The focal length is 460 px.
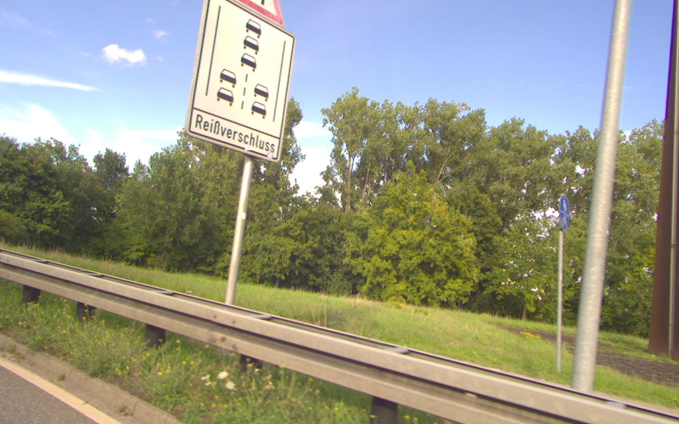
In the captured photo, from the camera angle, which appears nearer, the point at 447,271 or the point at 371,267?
the point at 371,267

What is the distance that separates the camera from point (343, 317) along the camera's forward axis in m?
9.12

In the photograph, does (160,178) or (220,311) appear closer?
(220,311)

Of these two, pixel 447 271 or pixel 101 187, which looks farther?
pixel 101 187

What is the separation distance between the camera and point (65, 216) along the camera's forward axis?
40.5 meters

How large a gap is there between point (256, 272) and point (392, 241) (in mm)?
15627

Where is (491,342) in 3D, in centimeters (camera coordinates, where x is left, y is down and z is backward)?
(-322, 267, -972)

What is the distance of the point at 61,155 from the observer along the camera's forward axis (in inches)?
1901

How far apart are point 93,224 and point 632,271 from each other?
56.0 m

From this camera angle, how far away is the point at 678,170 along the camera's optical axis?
42.7 feet

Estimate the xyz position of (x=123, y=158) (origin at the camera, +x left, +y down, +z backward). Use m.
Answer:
(28.87, -6.86, -61.27)

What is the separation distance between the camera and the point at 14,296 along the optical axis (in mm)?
6380

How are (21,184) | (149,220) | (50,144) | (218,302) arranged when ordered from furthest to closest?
(50,144)
(149,220)
(21,184)
(218,302)

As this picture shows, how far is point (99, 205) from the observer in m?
52.4

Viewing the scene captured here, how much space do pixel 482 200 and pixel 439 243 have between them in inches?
561

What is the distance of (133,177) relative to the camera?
165ft

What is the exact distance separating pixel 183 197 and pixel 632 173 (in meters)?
53.8

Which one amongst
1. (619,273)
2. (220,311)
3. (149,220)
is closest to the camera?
(220,311)

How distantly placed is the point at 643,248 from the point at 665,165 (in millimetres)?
37969

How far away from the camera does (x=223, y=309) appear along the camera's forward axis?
30.7ft

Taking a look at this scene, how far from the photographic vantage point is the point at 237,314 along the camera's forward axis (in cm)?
892

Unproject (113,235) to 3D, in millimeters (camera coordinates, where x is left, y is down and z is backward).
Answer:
(25259, 2494, -50797)

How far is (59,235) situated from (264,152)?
4208 centimetres
